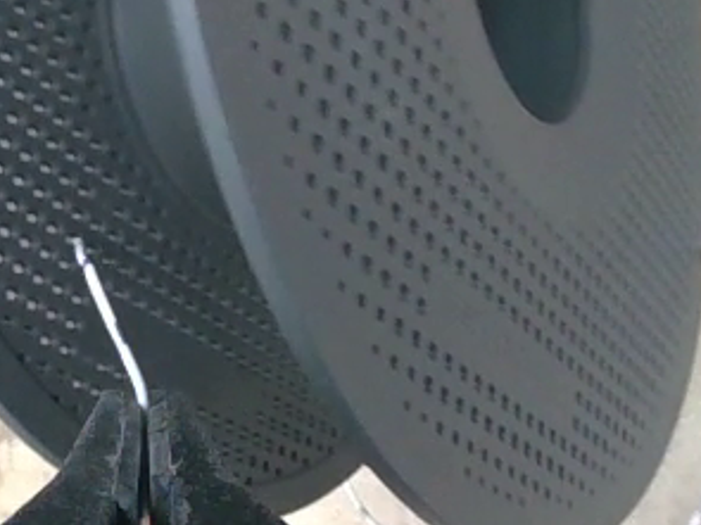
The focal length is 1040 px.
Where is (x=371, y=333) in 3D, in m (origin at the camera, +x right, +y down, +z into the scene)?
(0.002, 0.009, 0.133)

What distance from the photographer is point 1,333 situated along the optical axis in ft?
0.515

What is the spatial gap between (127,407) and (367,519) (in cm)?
18.6

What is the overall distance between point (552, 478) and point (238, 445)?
2.00 inches

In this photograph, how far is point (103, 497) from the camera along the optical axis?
0.322ft

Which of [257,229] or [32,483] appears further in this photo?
[32,483]

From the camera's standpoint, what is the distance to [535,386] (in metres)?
0.168

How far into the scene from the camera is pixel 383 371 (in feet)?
0.441

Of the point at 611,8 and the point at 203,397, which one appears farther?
the point at 611,8

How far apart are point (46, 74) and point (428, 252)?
0.072m

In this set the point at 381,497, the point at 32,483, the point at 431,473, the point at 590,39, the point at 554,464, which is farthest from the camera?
the point at 32,483

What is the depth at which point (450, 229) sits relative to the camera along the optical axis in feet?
0.491

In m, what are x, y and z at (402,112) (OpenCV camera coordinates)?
(0.006, -0.020, 0.140)

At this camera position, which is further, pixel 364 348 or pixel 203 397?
pixel 203 397

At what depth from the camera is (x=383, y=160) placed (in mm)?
137

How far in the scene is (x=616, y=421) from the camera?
0.636 feet

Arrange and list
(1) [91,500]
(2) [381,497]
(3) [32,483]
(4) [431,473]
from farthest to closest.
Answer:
(3) [32,483] → (2) [381,497] → (4) [431,473] → (1) [91,500]

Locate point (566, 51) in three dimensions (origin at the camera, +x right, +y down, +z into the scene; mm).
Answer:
(36, -37, 190)

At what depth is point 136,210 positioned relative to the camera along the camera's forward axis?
176mm

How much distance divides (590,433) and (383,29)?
8.4 centimetres

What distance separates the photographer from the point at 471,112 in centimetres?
15.4

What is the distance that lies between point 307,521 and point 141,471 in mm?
216
